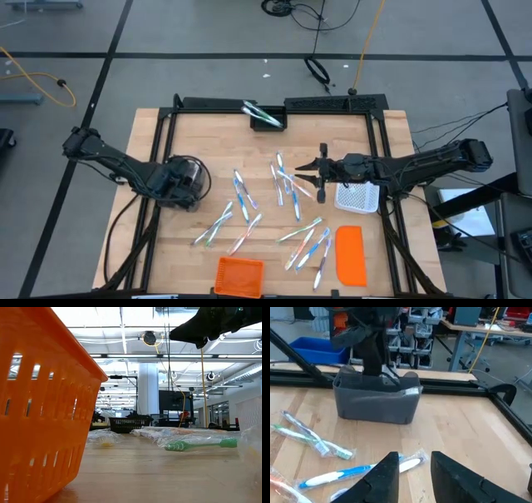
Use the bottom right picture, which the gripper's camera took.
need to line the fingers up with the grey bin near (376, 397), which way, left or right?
Looks like left.

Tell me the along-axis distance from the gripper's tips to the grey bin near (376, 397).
The grey bin near (376, 397): 370 mm.

